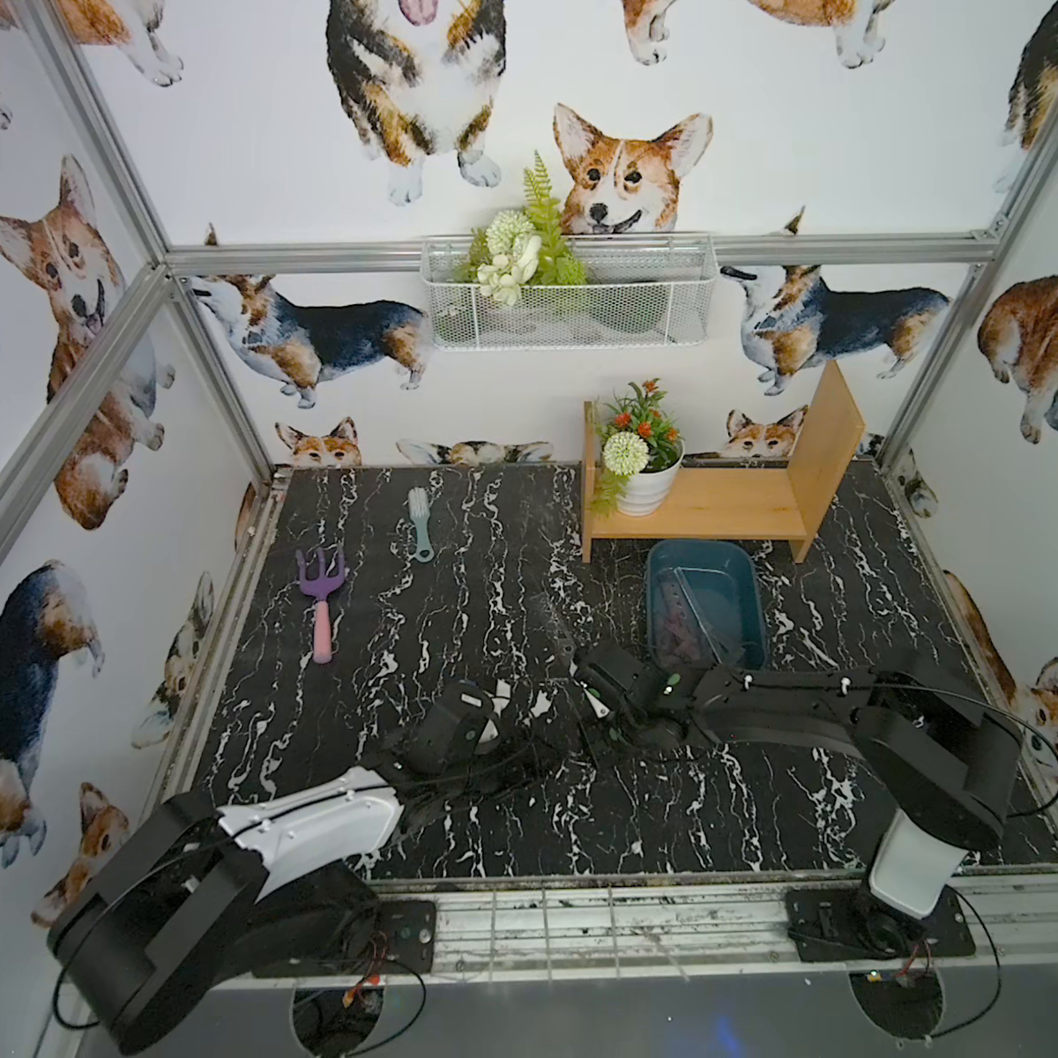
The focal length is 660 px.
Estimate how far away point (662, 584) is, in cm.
106.2
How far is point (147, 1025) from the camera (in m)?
0.411
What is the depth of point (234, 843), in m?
0.465
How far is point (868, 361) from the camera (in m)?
1.110
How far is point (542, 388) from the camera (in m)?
1.151
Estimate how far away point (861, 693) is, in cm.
51.2
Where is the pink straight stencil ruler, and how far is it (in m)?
(682, 639), 0.998 m
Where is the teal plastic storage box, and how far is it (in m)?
(705, 598), 1.056 m
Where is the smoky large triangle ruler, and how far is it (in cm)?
(689, 637), 99.8 cm
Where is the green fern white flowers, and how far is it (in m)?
(516, 250), 0.805 m
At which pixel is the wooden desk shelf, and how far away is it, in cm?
(795, 501), 109.1 cm
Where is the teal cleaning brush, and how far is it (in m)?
(418, 495), 1.181 m
